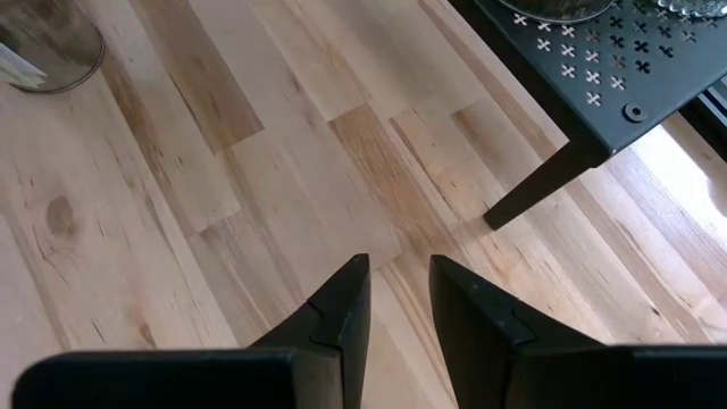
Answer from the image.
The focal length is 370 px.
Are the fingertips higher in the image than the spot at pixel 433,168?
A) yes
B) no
B
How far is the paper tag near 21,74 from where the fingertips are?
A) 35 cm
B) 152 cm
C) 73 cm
A
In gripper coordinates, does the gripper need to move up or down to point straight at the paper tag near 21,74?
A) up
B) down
A
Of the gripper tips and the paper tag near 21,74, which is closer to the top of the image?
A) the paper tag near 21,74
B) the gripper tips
A
